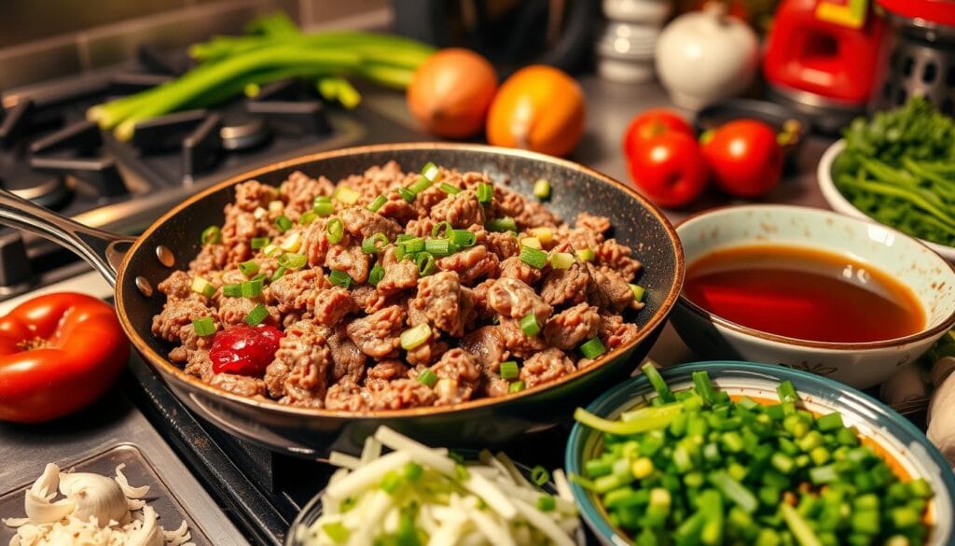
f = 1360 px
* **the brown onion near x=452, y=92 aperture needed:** 6.5 centimeters
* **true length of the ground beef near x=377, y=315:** 23.3 centimeters
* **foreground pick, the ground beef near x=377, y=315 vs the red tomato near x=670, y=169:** the ground beef
